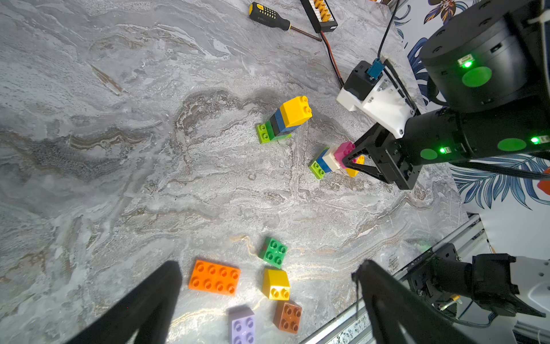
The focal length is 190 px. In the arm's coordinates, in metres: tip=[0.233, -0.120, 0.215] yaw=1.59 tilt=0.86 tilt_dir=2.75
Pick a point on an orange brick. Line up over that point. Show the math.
Orange brick: pixel (214, 278)
Where the gripper would land: (211, 241)
Gap right in the picture ≈ 0.007 m
Gap up in the picture ≈ -0.042 m
Picture right, in the arm's axes = (cos(yaw), sin(yaw)) = (cos(1.59), sin(1.59)) = (-0.019, 1.000)
Picture up, in the arm's axes = (-sin(yaw), cos(yaw)) = (-1.000, -0.019)
Move = gap right × picture right + gap up × picture up = 0.007 × (-0.019, 1.000) + (-0.042) × (-1.000, -0.019) = (0.042, 0.008) m
Target = tip + move = (0.233, -0.120) + (0.042, 0.008) = (0.275, -0.112) m
Length of the move = √(0.042² + 0.008²) = 0.043 m
Lined up before moving (within 0.02 m)? 0.043 ≥ 0.02, so no
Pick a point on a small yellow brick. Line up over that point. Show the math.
Small yellow brick: pixel (295, 109)
Where the gripper would land: (211, 241)
Gap right in the picture ≈ 0.090 m
Gap up in the picture ≈ 0.171 m
Picture right, in the arm's axes = (cos(yaw), sin(yaw)) = (cos(1.59), sin(1.59)) = (-0.019, 1.000)
Picture up, in the arm's axes = (-sin(yaw), cos(yaw)) = (-1.000, -0.019)
Move = gap right × picture right + gap up × picture up = 0.090 × (-0.019, 1.000) + 0.171 × (-1.000, -0.019) = (-0.173, 0.087) m
Target = tip + move = (0.233, -0.120) + (-0.173, 0.087) = (0.060, -0.033) m
Length of the move = √((-0.173)² + 0.087²) = 0.194 m
Lined up before moving (within 0.02 m)? 0.194 ≥ 0.02, so no
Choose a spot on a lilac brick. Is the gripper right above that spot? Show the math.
Lilac brick: pixel (241, 318)
Where the gripper would land: (211, 241)
Gap right in the picture ≈ 0.043 m
Gap up in the picture ≈ -0.088 m
Picture right, in the arm's axes = (cos(yaw), sin(yaw)) = (cos(1.59), sin(1.59)) = (-0.019, 1.000)
Picture up, in the arm's axes = (-sin(yaw), cos(yaw)) = (-1.000, -0.019)
Move = gap right × picture right + gap up × picture up = 0.043 × (-0.019, 1.000) + (-0.088) × (-1.000, -0.019) = (0.087, 0.045) m
Target = tip + move = (0.233, -0.120) + (0.087, 0.045) = (0.320, -0.075) m
Length of the move = √(0.087² + 0.045²) = 0.098 m
Lined up (within 0.02 m)? 0.098 ≥ 0.02, so no
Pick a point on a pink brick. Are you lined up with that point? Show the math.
Pink brick: pixel (346, 147)
Where the gripper would land: (211, 241)
Gap right in the picture ≈ 0.206 m
Gap up in the picture ≈ 0.141 m
Picture right, in the arm's axes = (cos(yaw), sin(yaw)) = (cos(1.59), sin(1.59)) = (-0.019, 1.000)
Picture up, in the arm's axes = (-sin(yaw), cos(yaw)) = (-1.000, -0.019)
Move = gap right × picture right + gap up × picture up = 0.206 × (-0.019, 1.000) + 0.141 × (-1.000, -0.019) = (-0.145, 0.203) m
Target = tip + move = (0.233, -0.120) + (-0.145, 0.203) = (0.088, 0.083) m
Length of the move = √((-0.145)² + 0.203²) = 0.249 m
Lined up (within 0.02 m)? 0.249 ≥ 0.02, so no
